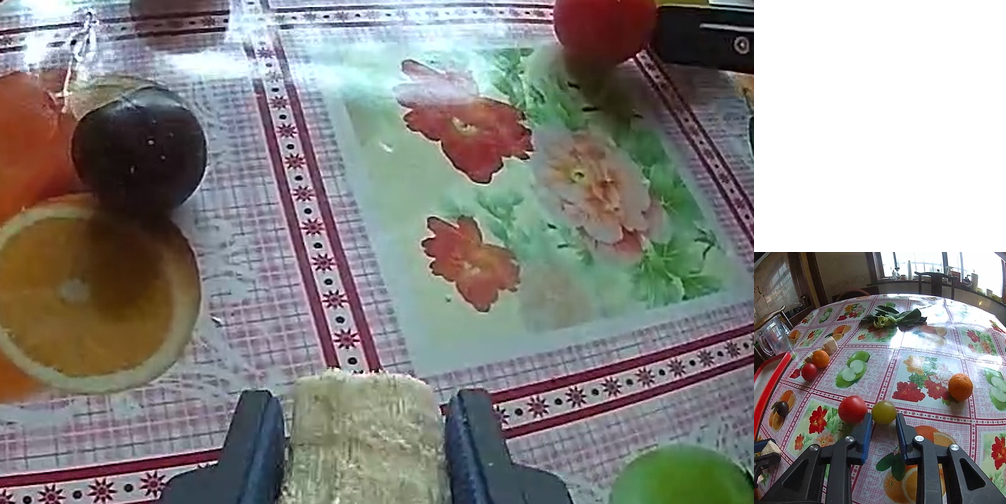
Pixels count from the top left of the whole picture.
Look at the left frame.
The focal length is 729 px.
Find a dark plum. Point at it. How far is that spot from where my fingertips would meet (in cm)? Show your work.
Where the fingertips would meet: at (359, 413), depth ~ 13.1 cm
Dark plum: at (138, 147), depth ~ 13.9 cm
Forward = object depth - fingertip depth = 13.9 - 13.1 = 0.8 cm
Right of the fingertips ~ -4.4 cm
Down from the fingertips ~ -5.0 cm
Total distance = sqrt(forward**2 + right**2 + down**2) = sqrt(0.8**2 + (-4.4)**2 + (-5.0)**2) = 6.7 cm
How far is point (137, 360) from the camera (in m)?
0.133
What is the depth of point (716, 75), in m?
0.227
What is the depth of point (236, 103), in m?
0.176
